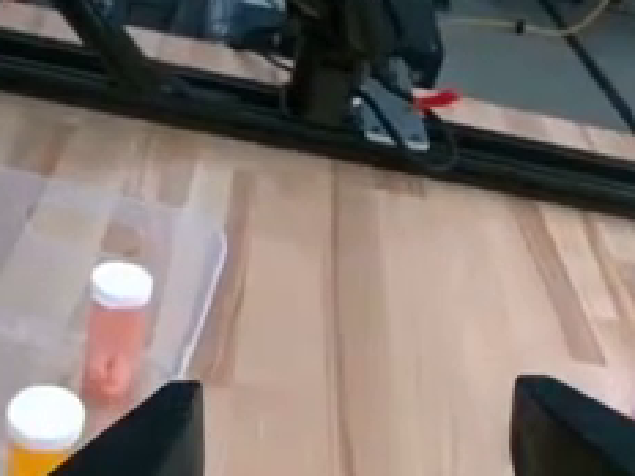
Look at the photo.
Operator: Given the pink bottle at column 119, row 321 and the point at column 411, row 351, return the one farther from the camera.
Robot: the point at column 411, row 351
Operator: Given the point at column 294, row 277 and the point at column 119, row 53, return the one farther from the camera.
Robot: the point at column 119, row 53
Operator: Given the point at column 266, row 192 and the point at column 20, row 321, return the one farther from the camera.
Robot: the point at column 266, row 192
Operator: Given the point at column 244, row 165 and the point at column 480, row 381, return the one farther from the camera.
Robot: the point at column 244, row 165
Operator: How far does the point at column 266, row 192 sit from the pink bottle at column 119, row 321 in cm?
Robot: ~23.9 centimeters
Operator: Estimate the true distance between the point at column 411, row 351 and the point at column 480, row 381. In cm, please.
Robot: ~3.9 centimeters
